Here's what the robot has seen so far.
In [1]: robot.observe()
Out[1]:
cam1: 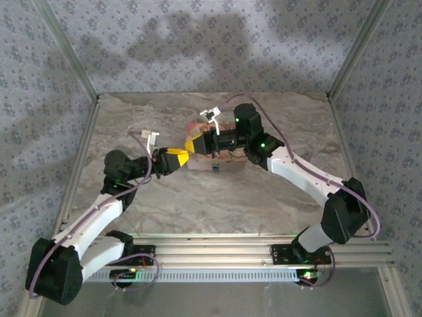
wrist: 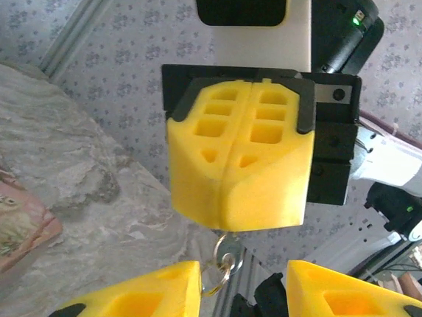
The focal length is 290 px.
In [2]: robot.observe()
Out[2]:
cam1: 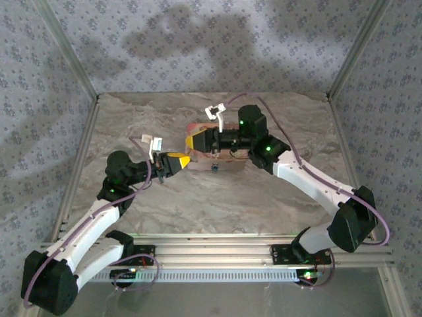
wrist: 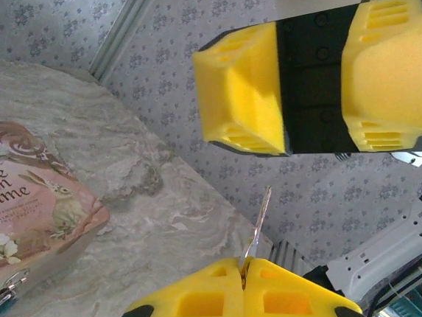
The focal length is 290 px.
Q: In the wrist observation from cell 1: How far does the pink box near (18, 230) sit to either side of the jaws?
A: 22.5 centimeters left
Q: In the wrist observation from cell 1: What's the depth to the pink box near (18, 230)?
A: 28.8 centimeters
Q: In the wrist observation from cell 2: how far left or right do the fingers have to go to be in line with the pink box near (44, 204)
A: 20.9 centimeters left
